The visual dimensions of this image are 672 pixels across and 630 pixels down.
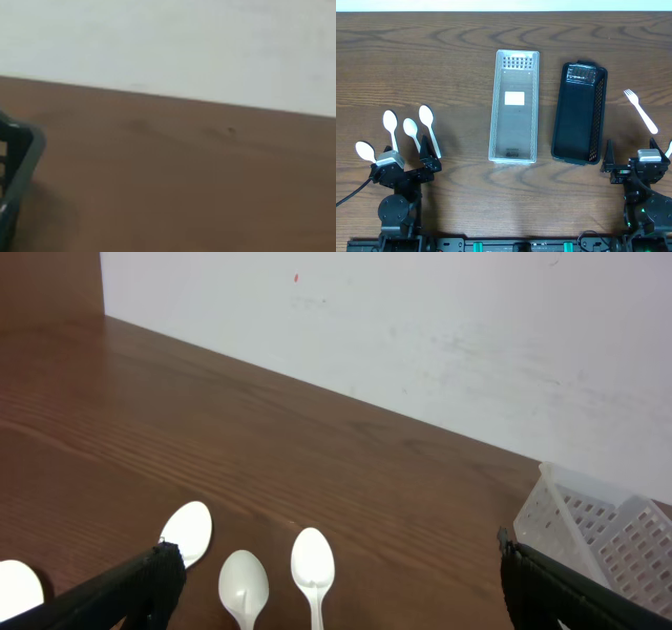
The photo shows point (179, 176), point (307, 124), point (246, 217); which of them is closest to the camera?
point (246, 217)

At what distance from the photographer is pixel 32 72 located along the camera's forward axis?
0.596 metres

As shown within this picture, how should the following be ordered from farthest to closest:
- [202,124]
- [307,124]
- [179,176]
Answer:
[307,124]
[202,124]
[179,176]

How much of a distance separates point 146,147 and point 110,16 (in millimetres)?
146

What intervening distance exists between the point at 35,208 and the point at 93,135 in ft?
0.438

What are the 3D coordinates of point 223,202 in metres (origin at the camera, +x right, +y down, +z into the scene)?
(0.043, 0.062, 0.472)

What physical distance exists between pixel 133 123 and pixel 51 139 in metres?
0.096

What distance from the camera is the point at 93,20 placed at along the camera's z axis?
0.580 m

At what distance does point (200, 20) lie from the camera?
598 mm

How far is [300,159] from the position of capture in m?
0.571

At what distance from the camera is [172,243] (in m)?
0.406

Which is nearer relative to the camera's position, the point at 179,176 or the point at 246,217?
the point at 246,217

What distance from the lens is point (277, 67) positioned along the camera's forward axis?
0.640m

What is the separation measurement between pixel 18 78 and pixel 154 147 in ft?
0.587

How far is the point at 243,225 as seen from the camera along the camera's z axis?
44.9 centimetres

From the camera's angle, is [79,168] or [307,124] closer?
[79,168]

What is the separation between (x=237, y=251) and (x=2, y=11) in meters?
0.328

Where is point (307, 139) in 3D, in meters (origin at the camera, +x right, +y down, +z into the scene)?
(0.139, 0.015, 0.617)

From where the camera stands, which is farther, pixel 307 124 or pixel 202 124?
pixel 307 124

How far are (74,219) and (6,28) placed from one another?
0.253 meters

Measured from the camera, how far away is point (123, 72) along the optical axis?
0.613 meters

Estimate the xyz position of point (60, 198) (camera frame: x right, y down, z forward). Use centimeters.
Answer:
(-8.3, 5.6, 42.6)

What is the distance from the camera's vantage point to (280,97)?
25.90 inches
